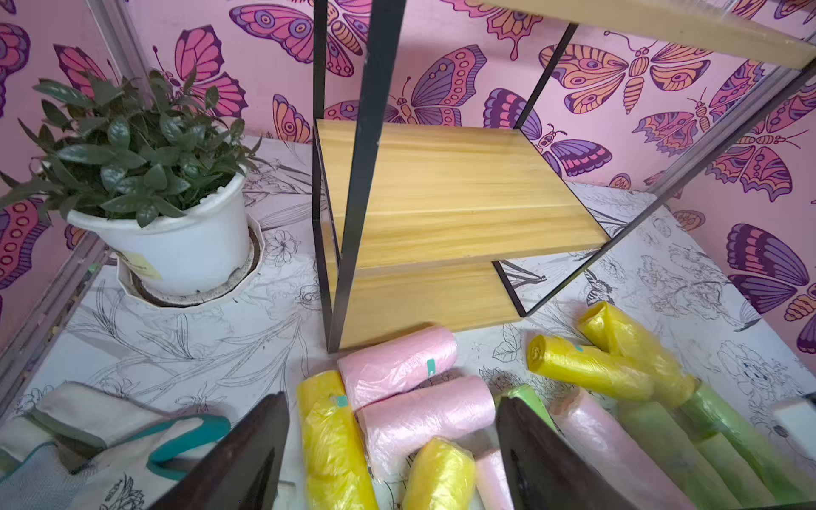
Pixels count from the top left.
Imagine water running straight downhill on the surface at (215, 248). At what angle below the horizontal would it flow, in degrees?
~83 deg
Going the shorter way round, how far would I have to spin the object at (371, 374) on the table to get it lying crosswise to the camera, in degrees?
~24 deg
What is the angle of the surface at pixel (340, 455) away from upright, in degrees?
~83 deg
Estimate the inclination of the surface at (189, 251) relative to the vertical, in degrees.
~9 deg
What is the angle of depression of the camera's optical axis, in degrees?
~49 deg
